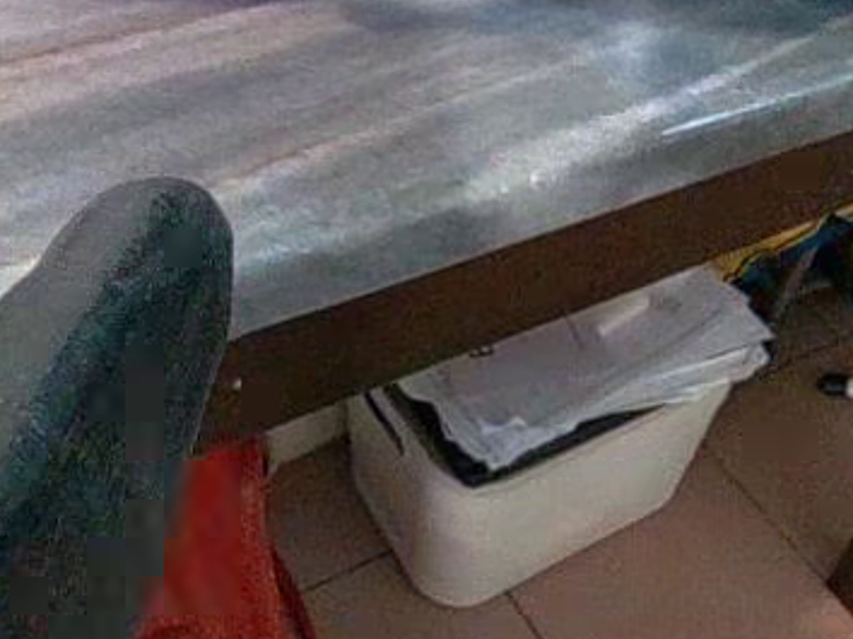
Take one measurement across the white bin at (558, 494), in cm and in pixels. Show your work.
Real size ~ 30.1 cm
Edges: (365, 501), (673, 490)
Apparent size = sqrt((673 - 365)**2 + (501 - 490)**2) = 308 px
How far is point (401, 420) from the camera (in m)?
0.755
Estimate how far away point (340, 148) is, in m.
0.186
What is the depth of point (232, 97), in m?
0.195
